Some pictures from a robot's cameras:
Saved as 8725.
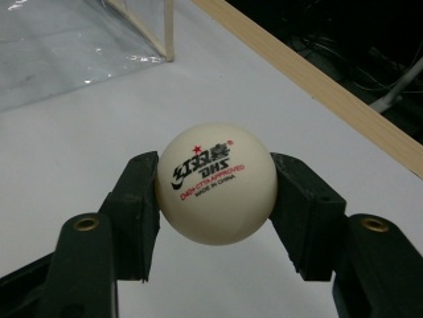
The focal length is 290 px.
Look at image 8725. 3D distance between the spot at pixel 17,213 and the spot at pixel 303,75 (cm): 40
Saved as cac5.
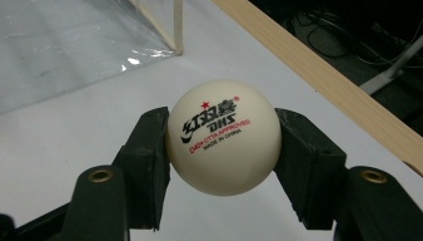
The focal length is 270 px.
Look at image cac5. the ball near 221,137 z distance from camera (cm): 8
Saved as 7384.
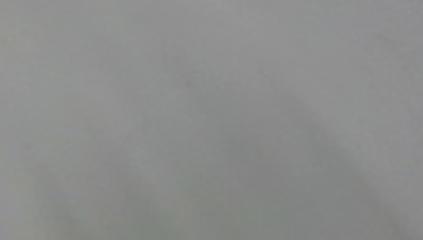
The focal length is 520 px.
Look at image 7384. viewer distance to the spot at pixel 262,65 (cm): 25
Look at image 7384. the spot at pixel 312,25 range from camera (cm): 27
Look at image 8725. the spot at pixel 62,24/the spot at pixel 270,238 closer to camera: spot at pixel 270,238
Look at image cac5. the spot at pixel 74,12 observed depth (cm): 36
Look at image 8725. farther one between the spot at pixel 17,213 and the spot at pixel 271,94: spot at pixel 271,94
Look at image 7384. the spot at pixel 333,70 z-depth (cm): 26
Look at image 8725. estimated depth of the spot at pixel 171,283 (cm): 20
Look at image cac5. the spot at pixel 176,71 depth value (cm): 33
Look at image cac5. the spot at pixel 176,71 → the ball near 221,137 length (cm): 26
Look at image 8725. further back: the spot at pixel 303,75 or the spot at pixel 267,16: spot at pixel 267,16
